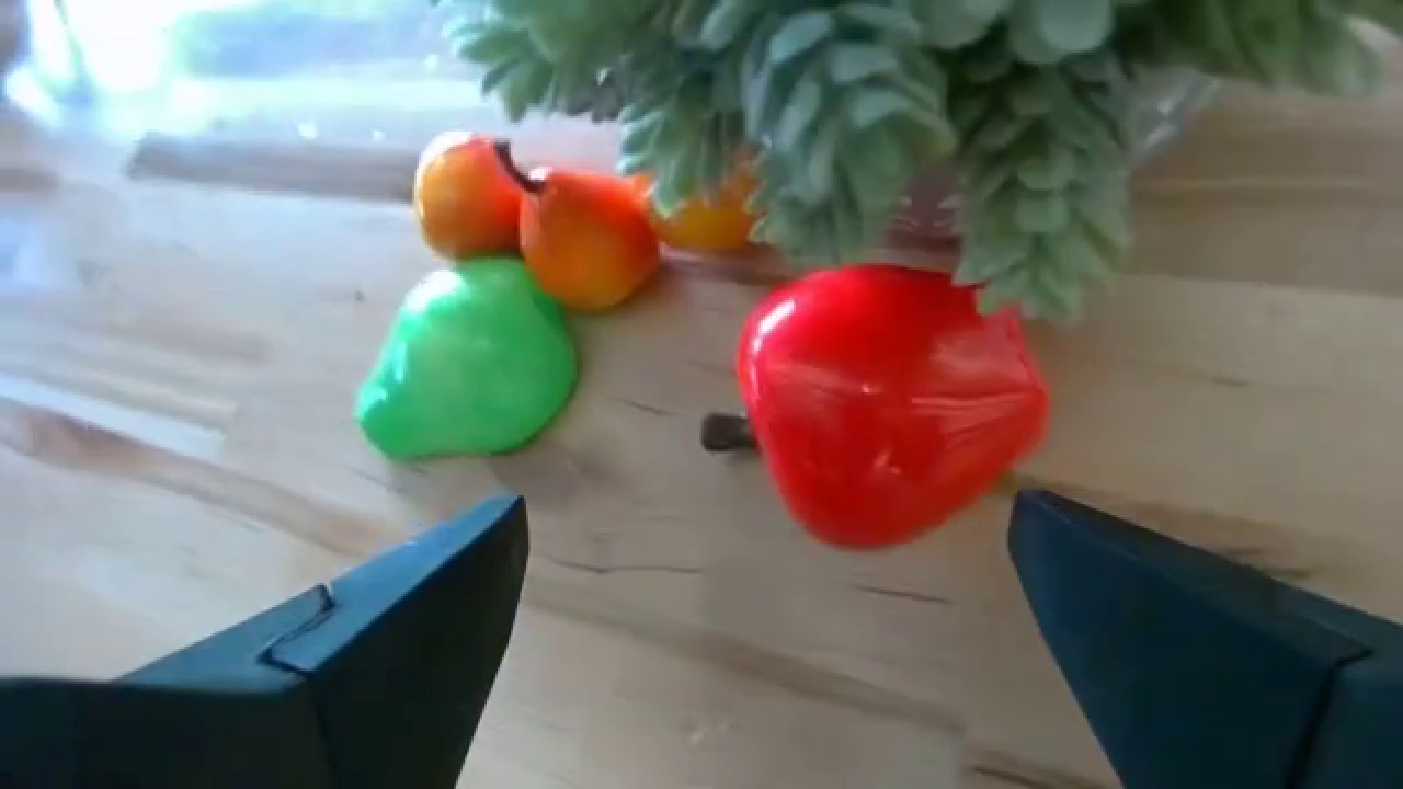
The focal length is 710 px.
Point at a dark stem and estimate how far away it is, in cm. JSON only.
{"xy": [522, 178], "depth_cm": 15.9}
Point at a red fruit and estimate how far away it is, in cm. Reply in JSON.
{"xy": [893, 393], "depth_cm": 11.7}
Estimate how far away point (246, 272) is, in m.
0.226
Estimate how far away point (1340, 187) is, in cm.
13.0
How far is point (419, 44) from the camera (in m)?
0.234
